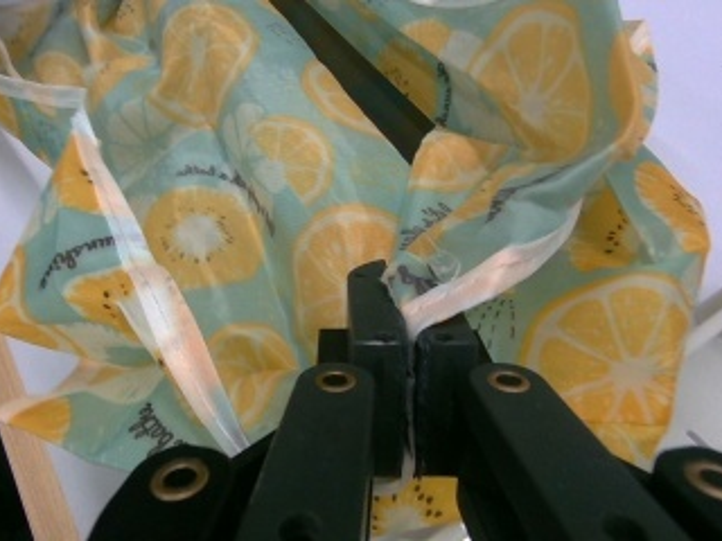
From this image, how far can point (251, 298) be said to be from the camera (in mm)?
139

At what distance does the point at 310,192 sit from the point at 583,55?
0.256ft

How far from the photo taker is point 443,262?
10.0cm

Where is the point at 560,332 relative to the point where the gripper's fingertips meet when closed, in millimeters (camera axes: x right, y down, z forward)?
(40, 8, 1)

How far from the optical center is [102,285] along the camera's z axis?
12.1cm

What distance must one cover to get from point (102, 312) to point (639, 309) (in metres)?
0.12

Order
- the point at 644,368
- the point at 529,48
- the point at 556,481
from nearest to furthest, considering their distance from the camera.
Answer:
the point at 556,481 → the point at 644,368 → the point at 529,48

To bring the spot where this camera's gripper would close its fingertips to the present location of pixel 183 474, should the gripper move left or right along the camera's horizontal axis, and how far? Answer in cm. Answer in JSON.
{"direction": "left", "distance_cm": 2.7}

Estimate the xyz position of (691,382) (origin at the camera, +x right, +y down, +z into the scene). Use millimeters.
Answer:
(122, 41, 182)

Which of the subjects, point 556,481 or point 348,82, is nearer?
point 556,481

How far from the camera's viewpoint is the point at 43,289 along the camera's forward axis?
0.12m

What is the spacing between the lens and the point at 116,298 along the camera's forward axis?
12.0cm

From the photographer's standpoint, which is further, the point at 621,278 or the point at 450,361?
the point at 621,278

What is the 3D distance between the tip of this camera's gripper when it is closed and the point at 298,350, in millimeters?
33

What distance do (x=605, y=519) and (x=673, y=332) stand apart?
68 millimetres

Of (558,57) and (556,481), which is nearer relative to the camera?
(556,481)

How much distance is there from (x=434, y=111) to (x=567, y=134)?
5.9 centimetres

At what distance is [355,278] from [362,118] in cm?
8.7

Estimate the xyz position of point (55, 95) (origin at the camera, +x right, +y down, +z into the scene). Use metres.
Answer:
(-0.113, -0.065, 0.177)

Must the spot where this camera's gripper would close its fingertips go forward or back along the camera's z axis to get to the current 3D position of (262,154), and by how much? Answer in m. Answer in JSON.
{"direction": "forward", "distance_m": 0.047}

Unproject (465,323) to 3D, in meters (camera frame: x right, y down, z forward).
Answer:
(0.018, 0.009, 0.083)

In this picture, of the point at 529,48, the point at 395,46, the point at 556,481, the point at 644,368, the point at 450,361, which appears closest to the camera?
the point at 556,481

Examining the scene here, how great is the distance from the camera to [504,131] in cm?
14.5

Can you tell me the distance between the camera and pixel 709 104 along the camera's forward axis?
26.5 centimetres

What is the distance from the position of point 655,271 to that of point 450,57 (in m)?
0.09

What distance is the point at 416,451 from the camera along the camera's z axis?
0.08 m

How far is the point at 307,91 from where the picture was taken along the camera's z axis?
172mm
